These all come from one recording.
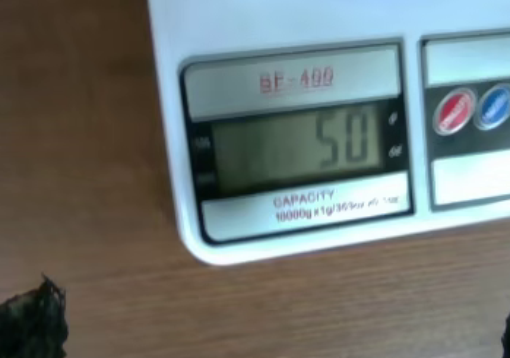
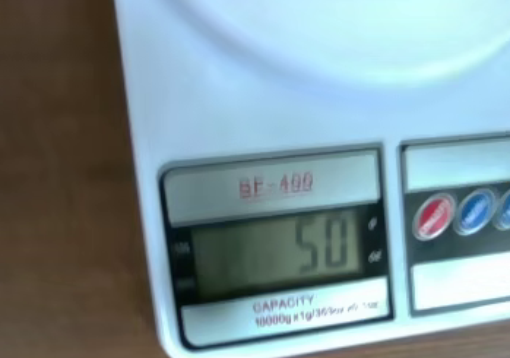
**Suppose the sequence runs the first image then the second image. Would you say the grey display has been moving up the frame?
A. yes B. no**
B

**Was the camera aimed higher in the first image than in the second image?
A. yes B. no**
B

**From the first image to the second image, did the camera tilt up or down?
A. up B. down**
A

